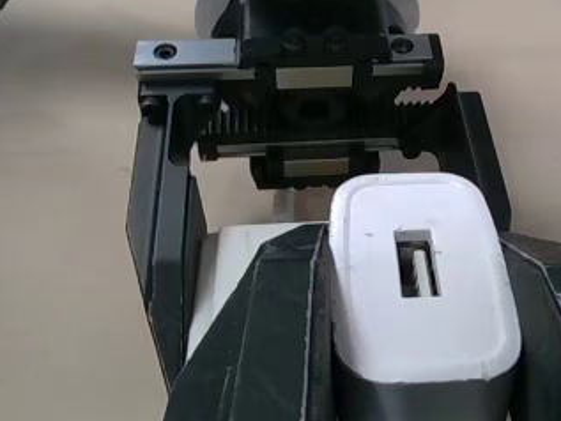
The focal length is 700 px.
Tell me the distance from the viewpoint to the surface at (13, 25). 32.3 cm.
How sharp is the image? Slightly soft and low resolution
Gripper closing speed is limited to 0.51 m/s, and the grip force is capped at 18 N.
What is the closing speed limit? 0.51 m/s
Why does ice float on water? Ice floats because it is less dense than liquid water.
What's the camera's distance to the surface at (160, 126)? 15.8 cm.
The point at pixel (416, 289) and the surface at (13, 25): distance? 28.8 cm.
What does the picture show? A black robotic gripper is close to a white, rounded-corner object with a rectangular slot in its top, above a plain beige surface.
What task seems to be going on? Gripping or handling an object
